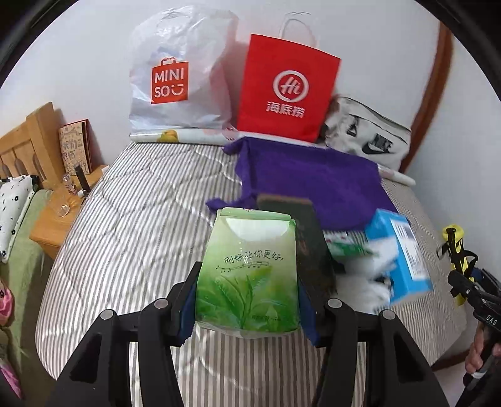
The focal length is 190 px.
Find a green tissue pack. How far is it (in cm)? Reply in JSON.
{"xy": [247, 272], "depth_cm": 9.9}
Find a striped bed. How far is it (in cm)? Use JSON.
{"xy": [131, 225], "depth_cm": 24.9}
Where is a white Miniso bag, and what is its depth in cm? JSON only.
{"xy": [175, 78], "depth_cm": 29.6}
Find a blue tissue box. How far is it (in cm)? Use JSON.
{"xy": [404, 254], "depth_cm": 21.7}
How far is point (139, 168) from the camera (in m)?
0.333
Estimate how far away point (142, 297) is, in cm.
18.8
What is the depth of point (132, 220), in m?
0.254
